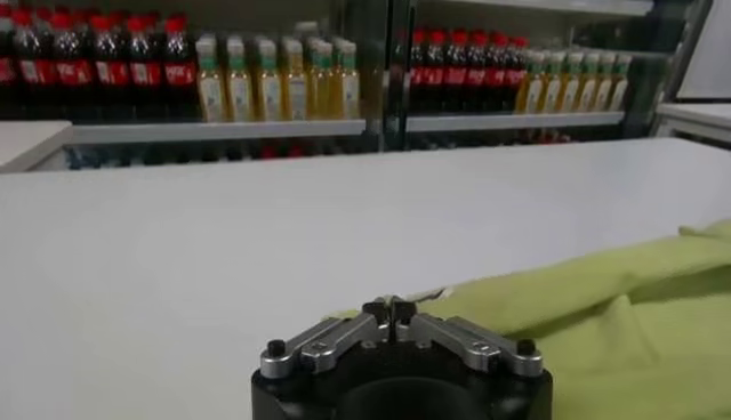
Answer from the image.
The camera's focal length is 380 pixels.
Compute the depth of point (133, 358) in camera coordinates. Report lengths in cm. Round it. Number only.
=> 22
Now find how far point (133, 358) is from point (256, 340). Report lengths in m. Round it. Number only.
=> 0.07
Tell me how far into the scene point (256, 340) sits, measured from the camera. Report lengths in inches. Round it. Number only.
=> 9
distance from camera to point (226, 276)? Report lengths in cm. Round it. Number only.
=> 30
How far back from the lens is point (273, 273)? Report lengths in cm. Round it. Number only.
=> 30
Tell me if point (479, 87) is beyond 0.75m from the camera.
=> yes
